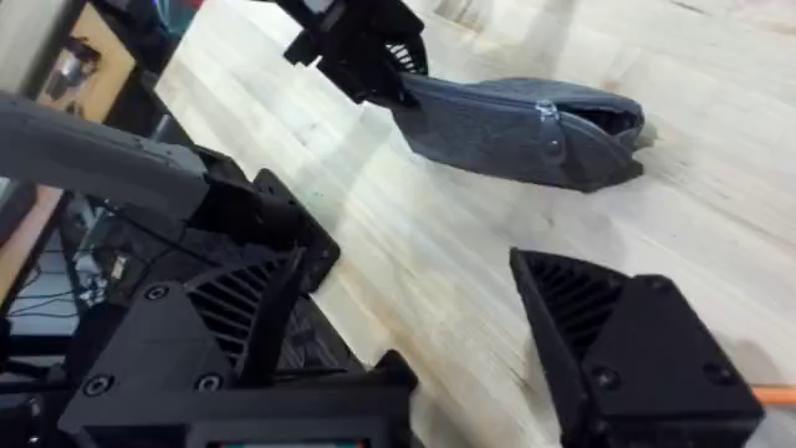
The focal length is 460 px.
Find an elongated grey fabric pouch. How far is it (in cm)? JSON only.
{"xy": [540, 131], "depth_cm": 34.6}
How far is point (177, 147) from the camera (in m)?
0.46
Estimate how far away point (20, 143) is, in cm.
34.2
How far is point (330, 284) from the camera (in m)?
0.54
